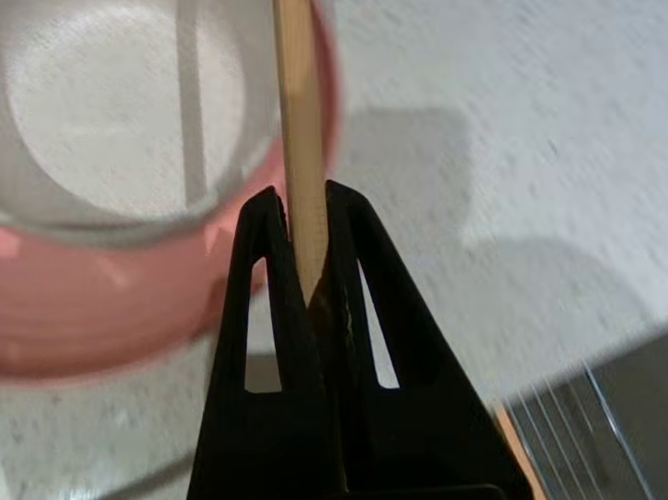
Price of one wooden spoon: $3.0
What's the depth to the spot @ column 78, row 76? Tell me briefly. Approximately 0.218 m.
Find the depth of the speckled white worktop @ column 549, row 85. Tell me briefly. Looks like 0.261 m.
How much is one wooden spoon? $3.0
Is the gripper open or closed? Closed on a wooden stick
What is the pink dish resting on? The pink dish is on a speckled pale surface.
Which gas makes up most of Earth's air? Nitrogen
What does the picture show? A black gripper holds a light wooden stick over a speckled pale surface, beside a round pink dish with a whitish inside.
Checking: how far is point column 412, row 94 from my camera right now? Answer in a sentence. It's 0.250 m away.
What's the camera's distance to point column 60, row 301? Tell me briefly. About 0.203 m.
